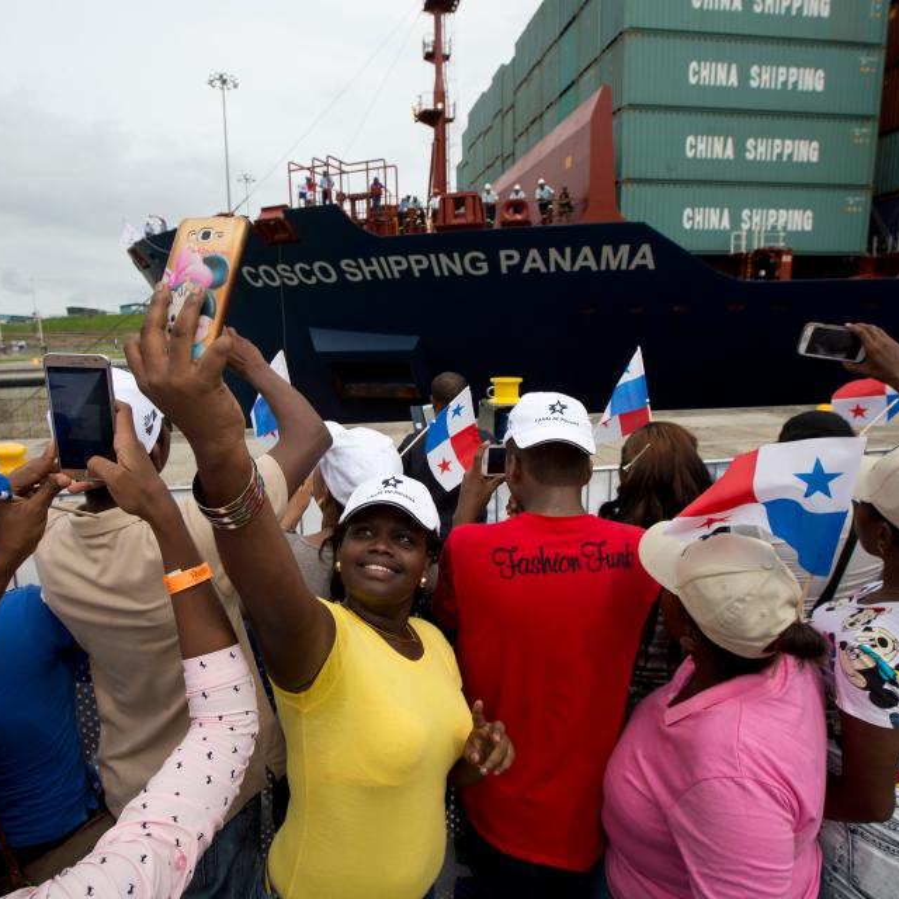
Q1. what is distance of the beige baseball cap at column 726, row 587 to the camera
(A) 38.3in
(B) 60.9in
A1. A

Q2. Compute the real length of the beige baseball cap at column 726, row 587.
(A) 8.7in
(B) 13.0in
A2. A

